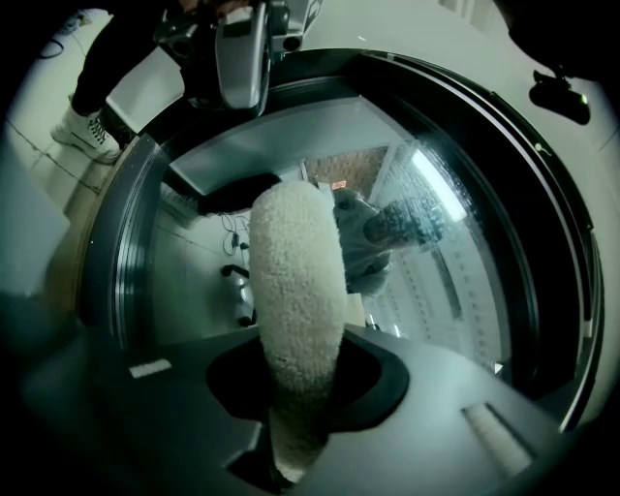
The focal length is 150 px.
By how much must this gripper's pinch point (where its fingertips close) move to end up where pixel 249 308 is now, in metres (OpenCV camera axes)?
(-0.324, 0.290, 0.627)

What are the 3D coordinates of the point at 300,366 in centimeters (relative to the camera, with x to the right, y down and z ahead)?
(-0.5, 6.1, 6.2)

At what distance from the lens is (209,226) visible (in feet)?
2.037

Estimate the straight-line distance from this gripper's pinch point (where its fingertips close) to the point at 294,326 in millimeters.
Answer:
47

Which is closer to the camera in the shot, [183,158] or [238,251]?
[183,158]

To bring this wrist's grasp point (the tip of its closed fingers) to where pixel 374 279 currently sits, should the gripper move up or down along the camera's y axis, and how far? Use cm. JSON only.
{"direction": "down", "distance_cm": 6.9}

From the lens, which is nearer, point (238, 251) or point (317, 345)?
point (317, 345)

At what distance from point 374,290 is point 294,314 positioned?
0.506 metres

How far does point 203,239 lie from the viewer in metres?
0.556

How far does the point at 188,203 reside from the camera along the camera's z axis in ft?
1.386

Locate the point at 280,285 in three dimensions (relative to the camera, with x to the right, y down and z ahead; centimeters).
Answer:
(-1.3, 1.8, 6.3)

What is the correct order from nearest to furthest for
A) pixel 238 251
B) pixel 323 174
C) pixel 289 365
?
pixel 289 365, pixel 238 251, pixel 323 174

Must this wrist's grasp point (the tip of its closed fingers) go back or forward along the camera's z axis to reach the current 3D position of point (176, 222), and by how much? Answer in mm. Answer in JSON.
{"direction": "forward", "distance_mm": 318}

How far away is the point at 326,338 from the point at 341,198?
22.01 inches

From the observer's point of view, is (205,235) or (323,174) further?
(323,174)

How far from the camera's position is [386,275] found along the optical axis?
50.0 cm

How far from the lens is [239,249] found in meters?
0.840

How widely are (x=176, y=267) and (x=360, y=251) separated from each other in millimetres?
636

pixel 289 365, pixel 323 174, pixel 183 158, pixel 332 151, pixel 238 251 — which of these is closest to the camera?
pixel 289 365

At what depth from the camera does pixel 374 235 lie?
49.0cm

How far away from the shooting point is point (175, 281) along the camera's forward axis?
365 mm

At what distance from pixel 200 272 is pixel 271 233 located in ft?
1.943

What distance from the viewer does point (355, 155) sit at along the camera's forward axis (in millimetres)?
1947

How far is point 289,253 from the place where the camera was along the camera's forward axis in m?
0.064

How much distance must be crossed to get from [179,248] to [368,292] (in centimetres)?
68.4

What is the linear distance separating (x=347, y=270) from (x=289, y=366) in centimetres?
48.7

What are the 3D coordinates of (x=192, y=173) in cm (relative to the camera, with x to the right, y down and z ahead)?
(-41.9, -25.6, 41.0)
